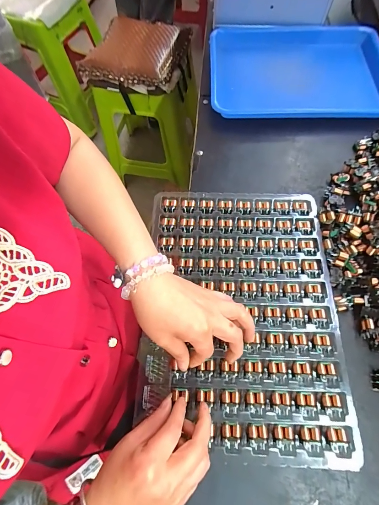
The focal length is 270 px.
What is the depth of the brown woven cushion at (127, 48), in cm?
92.4
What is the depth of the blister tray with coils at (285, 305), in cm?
35.3
